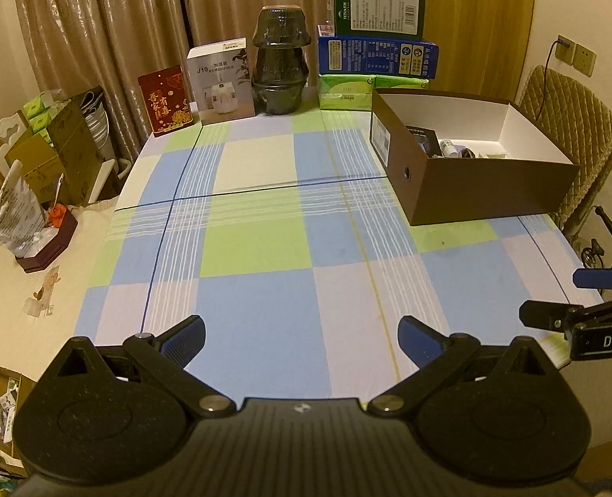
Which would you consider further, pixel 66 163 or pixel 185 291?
pixel 66 163

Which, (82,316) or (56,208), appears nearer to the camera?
(82,316)

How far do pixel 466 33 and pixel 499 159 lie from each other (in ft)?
2.276

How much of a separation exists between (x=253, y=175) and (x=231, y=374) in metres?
0.344

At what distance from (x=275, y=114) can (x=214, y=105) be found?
0.146 m

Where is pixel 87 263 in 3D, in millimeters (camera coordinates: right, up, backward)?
(-681, -49, -740)

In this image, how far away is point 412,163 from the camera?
37.3cm

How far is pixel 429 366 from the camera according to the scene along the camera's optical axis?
2.92 inches

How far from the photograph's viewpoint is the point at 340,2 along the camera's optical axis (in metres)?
0.458

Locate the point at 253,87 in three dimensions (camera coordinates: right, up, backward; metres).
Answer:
(-0.121, 0.372, -0.604)

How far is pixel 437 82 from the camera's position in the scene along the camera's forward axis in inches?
31.08

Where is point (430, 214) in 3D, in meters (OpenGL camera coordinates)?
(0.180, 0.049, -0.399)

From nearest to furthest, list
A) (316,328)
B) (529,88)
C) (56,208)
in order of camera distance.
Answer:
1. (316,328)
2. (529,88)
3. (56,208)

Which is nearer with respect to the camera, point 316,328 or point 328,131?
point 316,328

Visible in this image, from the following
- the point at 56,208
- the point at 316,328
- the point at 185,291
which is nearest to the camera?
the point at 316,328

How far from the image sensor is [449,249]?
0.383 metres

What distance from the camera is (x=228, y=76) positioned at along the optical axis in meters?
0.565

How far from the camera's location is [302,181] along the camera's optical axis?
49.2cm

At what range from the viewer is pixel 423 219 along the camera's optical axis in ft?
1.328

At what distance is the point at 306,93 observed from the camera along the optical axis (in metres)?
0.734

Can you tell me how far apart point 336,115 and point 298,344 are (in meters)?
0.544

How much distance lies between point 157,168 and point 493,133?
756 millimetres

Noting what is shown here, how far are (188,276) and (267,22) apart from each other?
1.712ft
